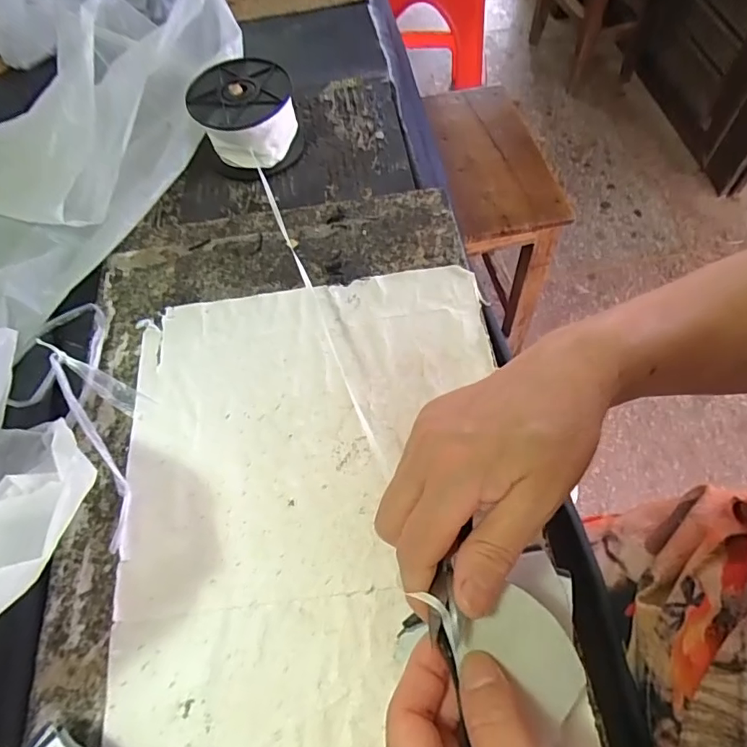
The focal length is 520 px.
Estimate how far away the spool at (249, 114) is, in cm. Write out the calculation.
Edges: (188, 112), (296, 112)
True size ≈ 10.0 cm
Apparent size = 296 − 188 = 108 px
Distance from the camera = focal length × true size / apparent size = 520 × 10.0 / 108 = 48.1 cm
